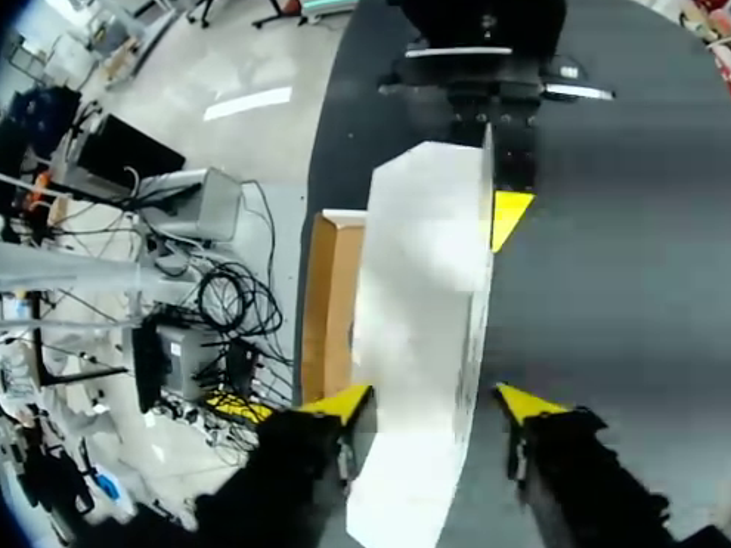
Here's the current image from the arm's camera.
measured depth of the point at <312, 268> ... 279 millimeters.
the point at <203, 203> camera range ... 903 millimeters.
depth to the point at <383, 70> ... 313 millimeters.
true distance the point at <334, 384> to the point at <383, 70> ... 356 millimeters.
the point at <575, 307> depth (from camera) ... 250 millimeters.
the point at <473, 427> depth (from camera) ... 264 millimeters.
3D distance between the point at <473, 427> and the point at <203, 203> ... 983 millimeters.
